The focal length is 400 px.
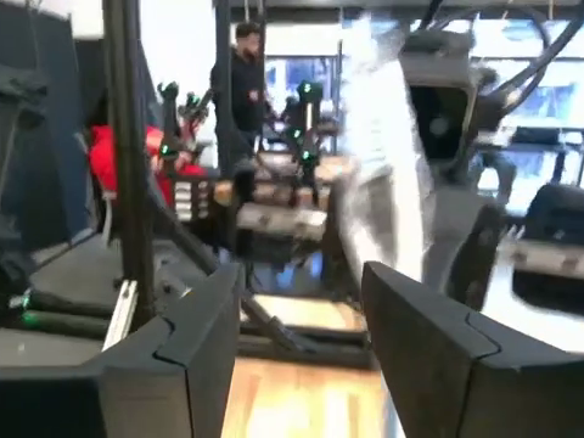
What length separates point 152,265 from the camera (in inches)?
21.72

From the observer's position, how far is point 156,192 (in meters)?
0.523

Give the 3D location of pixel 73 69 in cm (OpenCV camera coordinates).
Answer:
(-176.0, -120.1, 307.0)

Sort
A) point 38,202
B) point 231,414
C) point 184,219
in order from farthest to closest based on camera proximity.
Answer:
point 38,202, point 184,219, point 231,414

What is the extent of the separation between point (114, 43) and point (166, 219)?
225 millimetres

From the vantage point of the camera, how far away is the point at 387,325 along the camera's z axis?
0.092m

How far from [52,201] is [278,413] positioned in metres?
3.047

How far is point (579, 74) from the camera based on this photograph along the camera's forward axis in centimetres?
412.7

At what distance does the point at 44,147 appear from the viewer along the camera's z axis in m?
2.797

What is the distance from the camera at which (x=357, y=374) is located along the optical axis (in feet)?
1.803

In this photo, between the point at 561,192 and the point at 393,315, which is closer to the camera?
the point at 393,315

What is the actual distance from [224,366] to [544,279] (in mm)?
169

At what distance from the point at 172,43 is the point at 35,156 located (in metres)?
1.564

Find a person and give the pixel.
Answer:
(245, 79)

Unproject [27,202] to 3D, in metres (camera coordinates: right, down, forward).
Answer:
(-1.863, -0.115, 2.675)

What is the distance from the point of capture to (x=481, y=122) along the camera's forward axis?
18.8 centimetres

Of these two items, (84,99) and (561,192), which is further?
(84,99)

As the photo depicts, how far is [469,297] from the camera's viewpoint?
17.2 cm
